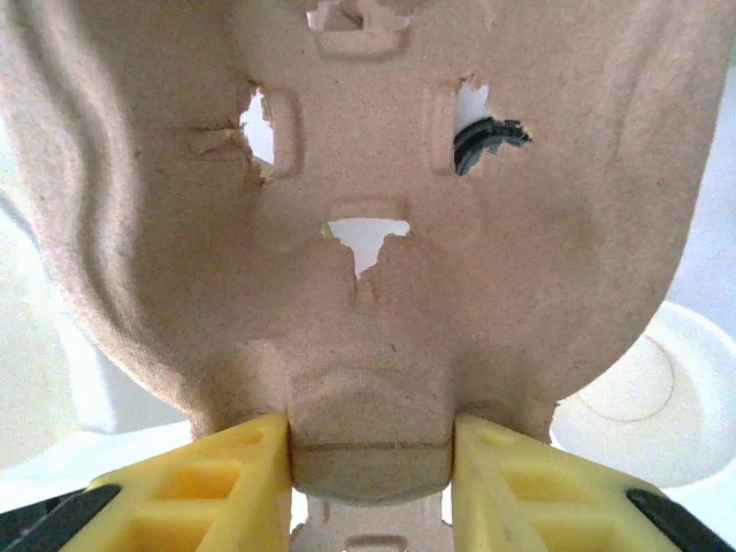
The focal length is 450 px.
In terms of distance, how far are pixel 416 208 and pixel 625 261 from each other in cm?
4.5

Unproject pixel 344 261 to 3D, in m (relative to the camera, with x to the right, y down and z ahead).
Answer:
(-0.005, -0.003, 0.101)

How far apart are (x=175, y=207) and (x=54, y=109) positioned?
0.023m

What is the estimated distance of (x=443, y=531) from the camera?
3.99 inches

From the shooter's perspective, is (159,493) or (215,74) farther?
(215,74)

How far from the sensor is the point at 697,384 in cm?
29.8

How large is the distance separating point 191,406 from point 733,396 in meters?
0.338

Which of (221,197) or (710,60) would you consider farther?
(221,197)

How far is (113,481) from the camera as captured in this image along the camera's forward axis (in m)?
0.066

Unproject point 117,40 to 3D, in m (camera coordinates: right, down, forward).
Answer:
(-0.039, -0.037, 0.070)

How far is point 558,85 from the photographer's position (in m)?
0.077

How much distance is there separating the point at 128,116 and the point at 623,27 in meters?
0.078

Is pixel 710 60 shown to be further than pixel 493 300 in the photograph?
No

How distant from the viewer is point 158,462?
7.1 cm

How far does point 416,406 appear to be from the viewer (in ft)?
0.276

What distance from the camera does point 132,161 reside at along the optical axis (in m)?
0.073

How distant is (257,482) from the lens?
0.219ft

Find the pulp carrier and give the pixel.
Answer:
[368,151]
